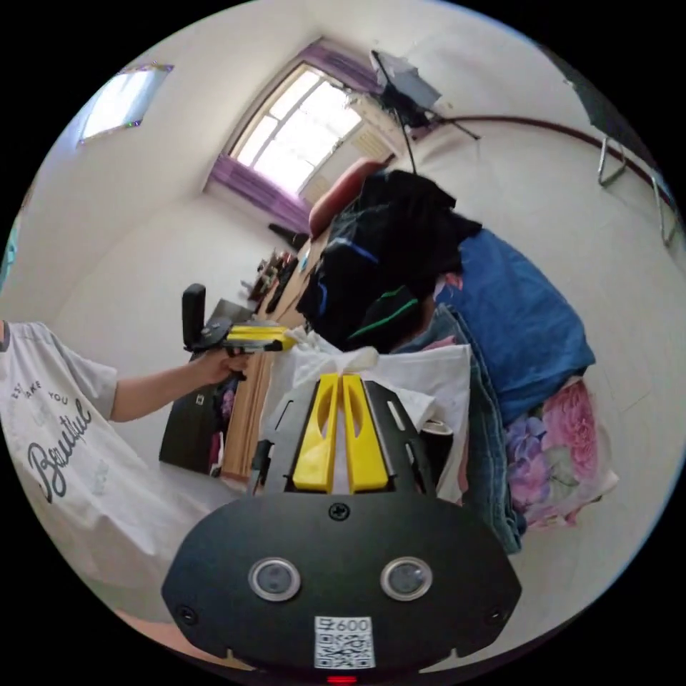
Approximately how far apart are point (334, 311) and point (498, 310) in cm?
39.8

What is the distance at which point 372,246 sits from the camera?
0.45 metres

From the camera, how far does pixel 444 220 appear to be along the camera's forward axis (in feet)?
1.44

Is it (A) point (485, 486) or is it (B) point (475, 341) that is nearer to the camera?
(A) point (485, 486)

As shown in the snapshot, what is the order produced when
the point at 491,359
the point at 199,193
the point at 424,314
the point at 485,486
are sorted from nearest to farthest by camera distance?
the point at 485,486, the point at 491,359, the point at 424,314, the point at 199,193

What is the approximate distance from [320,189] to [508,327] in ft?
16.85

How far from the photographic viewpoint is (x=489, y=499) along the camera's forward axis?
0.18m

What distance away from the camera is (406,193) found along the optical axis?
441 mm

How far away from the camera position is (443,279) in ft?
1.33

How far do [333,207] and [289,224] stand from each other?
11.680 feet

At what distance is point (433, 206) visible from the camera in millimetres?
440

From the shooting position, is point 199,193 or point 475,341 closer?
point 475,341

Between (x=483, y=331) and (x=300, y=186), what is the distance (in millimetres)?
5102

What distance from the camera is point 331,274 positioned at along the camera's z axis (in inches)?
20.66

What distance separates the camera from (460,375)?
237 mm

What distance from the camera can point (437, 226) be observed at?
17.02 inches

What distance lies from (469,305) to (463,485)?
0.31 meters

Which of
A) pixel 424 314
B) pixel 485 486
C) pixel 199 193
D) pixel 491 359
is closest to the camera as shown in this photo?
pixel 485 486

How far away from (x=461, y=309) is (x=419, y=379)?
0.621 ft

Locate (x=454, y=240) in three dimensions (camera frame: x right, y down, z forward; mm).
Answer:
(288, -278, 409)

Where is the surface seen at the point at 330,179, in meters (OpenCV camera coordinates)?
(-0.199, -3.878, 3.554)

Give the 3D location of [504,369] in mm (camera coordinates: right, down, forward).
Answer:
(262, 29, 254)

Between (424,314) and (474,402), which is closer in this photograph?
(474,402)
